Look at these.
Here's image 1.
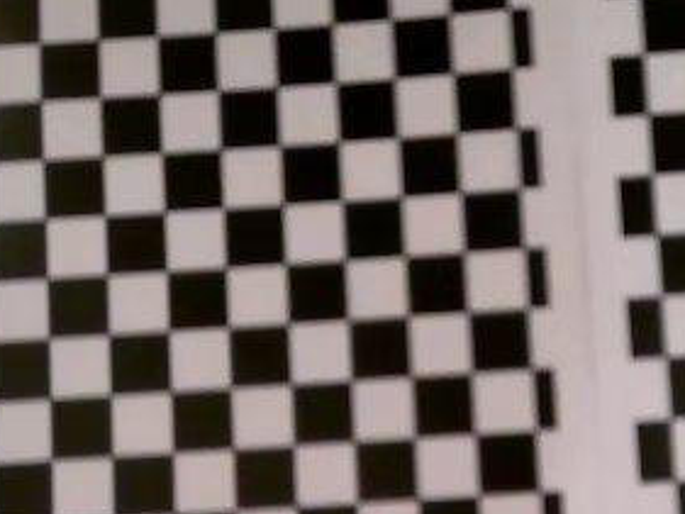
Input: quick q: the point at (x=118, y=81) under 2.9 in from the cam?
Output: no
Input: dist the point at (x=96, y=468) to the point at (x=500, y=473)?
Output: Around 1.6 in.
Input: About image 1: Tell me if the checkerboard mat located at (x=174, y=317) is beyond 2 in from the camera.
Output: yes
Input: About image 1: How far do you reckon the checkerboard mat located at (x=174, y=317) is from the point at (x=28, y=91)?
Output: Best guess: 1.1 in.
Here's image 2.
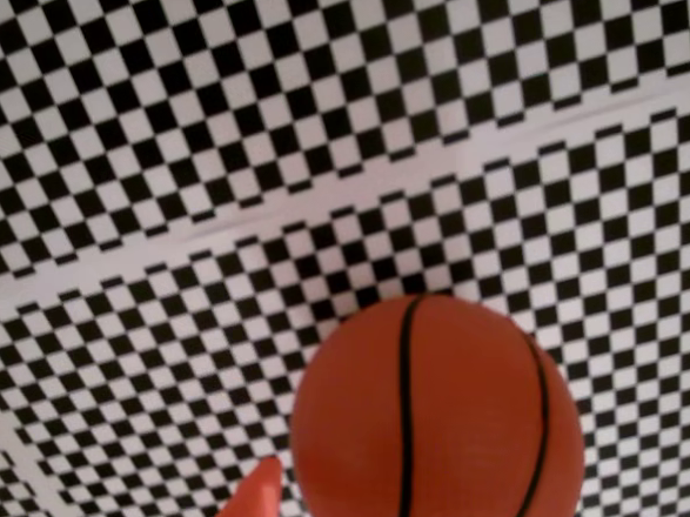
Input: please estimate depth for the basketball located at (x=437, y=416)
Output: About 2.8 in from the camera.
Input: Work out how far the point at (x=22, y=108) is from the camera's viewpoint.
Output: 3.5 in.
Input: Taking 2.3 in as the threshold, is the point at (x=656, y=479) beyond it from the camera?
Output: yes
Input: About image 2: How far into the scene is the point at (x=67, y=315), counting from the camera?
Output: Close to 4.2 in.
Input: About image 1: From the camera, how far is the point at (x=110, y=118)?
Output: I'd estimate 3.9 in.
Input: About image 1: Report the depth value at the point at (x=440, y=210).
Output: Depth: 3.5 in.
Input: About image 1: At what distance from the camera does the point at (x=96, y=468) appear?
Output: Around 3.6 in.
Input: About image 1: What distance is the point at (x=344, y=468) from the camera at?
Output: 3.4 in from the camera.
